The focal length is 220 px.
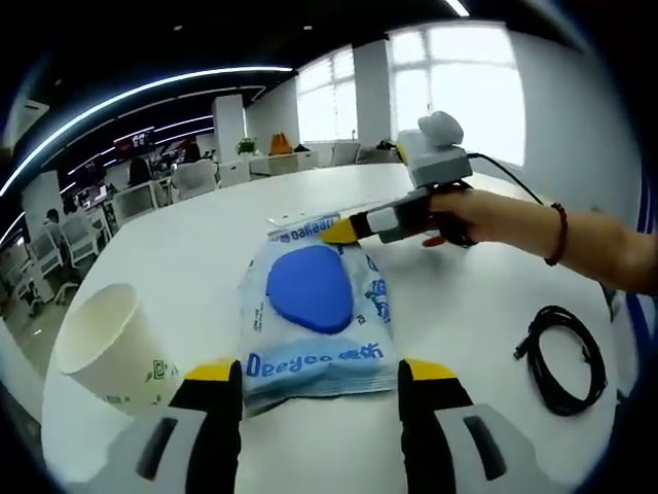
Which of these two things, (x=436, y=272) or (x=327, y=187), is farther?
(x=327, y=187)

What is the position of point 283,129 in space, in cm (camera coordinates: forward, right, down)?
(410.1, -94.9, -286.4)

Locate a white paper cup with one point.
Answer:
(108, 345)

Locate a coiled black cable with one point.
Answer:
[559, 355]

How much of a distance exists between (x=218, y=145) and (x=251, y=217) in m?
4.963

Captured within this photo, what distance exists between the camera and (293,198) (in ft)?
1.766

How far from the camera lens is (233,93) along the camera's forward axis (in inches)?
144.10

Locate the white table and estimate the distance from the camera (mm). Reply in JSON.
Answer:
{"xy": [482, 309], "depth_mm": 175}

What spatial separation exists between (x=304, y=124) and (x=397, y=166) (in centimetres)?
346.8

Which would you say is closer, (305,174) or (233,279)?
(233,279)

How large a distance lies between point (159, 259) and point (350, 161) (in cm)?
254.5

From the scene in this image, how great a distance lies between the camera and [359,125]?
2728mm

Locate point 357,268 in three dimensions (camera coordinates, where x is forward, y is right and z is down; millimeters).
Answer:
(216, 30, 8)

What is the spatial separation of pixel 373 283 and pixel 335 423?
0.126 m

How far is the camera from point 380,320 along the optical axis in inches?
6.26

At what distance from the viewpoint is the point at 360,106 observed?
2.570 m

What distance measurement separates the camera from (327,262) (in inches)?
8.63

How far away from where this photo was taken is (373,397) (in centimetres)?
11.9

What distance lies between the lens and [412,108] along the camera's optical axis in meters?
2.049

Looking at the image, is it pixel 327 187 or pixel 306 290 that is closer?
pixel 306 290
